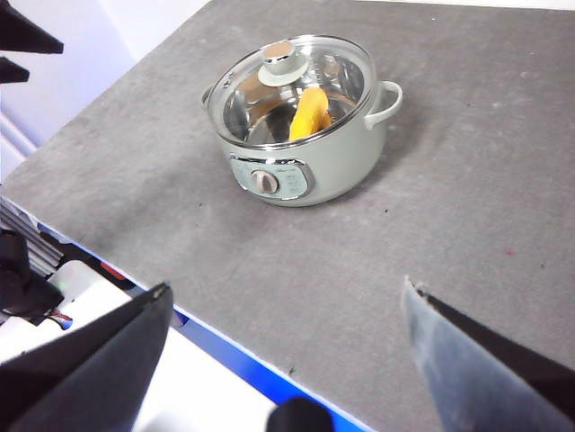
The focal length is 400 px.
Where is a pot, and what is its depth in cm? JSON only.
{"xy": [250, 103], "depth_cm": 63.2}
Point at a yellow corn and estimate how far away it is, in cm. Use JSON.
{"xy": [312, 117], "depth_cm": 59.1}
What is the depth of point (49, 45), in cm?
35.4
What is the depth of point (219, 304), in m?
0.537
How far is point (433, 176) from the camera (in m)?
0.573
